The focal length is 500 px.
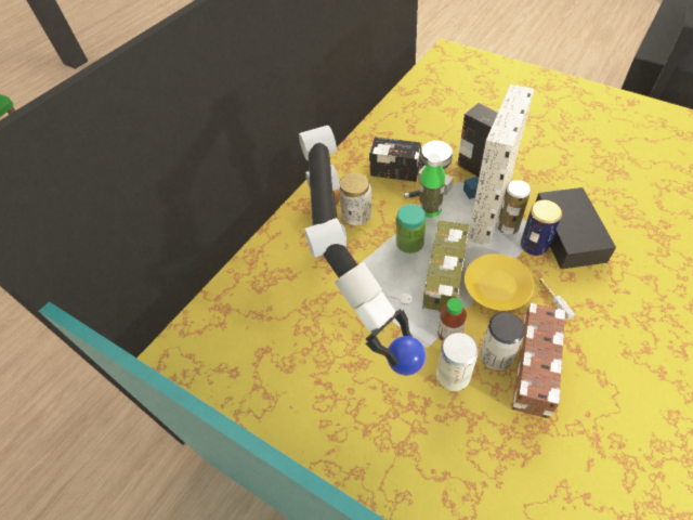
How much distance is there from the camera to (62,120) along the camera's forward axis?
81.9 cm

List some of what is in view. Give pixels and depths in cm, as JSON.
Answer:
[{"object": "can", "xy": [439, 148], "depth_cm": 130.7}, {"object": "jar", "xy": [355, 198], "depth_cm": 113.7}]

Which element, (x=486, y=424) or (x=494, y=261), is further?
(x=494, y=261)

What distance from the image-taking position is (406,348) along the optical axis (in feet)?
2.649

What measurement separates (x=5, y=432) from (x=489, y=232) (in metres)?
1.578

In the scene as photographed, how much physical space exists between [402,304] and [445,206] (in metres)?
0.310

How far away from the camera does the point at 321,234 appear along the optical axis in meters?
0.822

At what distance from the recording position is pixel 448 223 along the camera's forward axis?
3.623 feet

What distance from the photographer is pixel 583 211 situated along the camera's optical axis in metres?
1.109

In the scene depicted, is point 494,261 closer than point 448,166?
Yes

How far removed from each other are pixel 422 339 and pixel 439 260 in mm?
171

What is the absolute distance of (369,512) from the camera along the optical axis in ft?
1.972

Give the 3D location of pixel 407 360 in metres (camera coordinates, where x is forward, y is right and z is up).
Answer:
(0.802, 0.101, -0.163)

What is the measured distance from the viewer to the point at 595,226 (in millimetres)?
1080

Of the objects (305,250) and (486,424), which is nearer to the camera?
(486,424)

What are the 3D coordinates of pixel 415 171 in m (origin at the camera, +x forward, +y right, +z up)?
(1.259, 0.177, 0.226)

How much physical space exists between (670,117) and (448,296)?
0.956m

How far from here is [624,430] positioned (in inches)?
34.25
